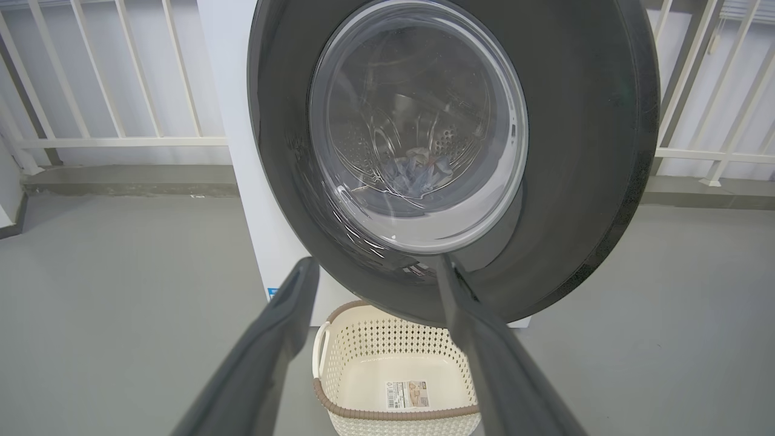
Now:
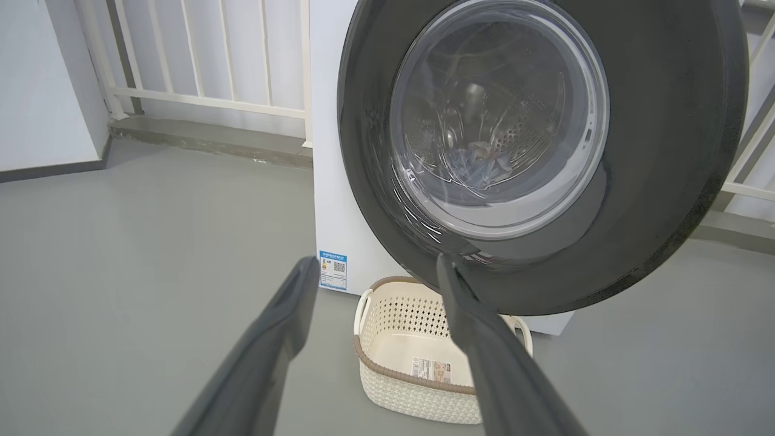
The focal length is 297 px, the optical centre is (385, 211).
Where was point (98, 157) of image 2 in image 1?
[11, 222]
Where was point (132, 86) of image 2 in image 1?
[42, 136]
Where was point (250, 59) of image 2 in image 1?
[171, 91]
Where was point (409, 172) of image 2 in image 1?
[343, 191]
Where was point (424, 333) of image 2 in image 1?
[394, 354]
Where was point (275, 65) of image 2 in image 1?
[199, 94]
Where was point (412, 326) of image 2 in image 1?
[380, 348]
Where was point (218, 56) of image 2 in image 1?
[134, 91]
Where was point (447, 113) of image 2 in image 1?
[379, 123]
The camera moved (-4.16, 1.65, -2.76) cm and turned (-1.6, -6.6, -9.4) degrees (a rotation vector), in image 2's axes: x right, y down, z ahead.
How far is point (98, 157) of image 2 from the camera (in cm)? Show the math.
Match in image 1: (11, 222)
Lens distortion: too large to triangulate
Estimated depth ≈ 111.9 cm
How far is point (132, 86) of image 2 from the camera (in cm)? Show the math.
Match in image 1: (42, 136)
Lens distortion: too large to triangulate
Estimated depth ≈ 125.3 cm
